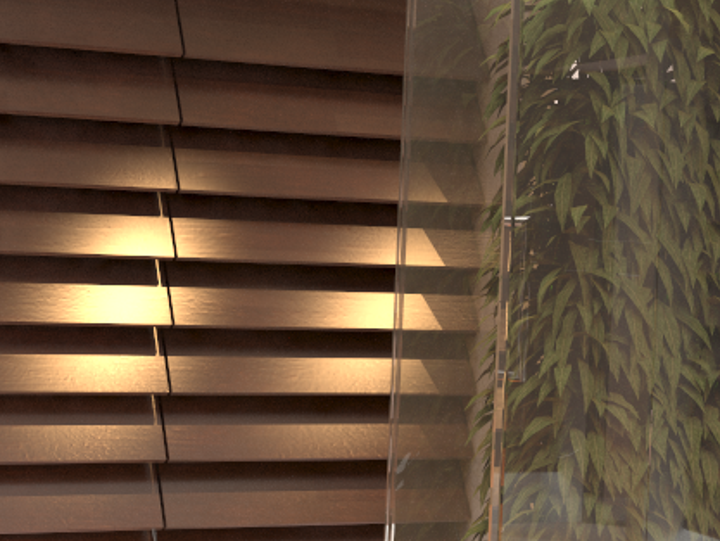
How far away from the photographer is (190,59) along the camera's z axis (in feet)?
14.3

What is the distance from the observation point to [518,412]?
246cm

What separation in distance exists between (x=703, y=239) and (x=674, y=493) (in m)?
0.42

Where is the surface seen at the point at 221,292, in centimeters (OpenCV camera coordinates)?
(-40, 6, 438)

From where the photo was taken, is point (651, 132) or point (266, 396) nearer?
point (651, 132)

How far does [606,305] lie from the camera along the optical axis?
2524 mm

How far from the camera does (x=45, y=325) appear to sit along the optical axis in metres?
4.20

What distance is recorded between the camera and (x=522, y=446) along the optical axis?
2.47 m

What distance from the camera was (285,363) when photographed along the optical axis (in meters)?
4.46

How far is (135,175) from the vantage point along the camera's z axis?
4212mm

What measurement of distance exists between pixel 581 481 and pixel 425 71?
0.74 meters

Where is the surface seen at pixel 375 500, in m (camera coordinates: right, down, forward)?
(0.04, 0.68, 4.59)

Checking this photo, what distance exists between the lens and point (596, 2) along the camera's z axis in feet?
8.19

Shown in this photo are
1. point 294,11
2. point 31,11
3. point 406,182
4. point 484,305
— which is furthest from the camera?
point 294,11

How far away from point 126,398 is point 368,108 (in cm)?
111

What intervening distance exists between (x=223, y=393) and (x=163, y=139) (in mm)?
741

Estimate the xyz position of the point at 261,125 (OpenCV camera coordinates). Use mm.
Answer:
(-280, -413, 4354)

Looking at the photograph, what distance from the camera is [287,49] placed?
4.41 metres

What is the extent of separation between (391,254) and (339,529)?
2.74 ft

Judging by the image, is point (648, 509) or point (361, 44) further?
point (361, 44)

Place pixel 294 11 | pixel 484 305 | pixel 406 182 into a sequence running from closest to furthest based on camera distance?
pixel 484 305 → pixel 406 182 → pixel 294 11

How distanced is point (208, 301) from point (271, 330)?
0.25 meters
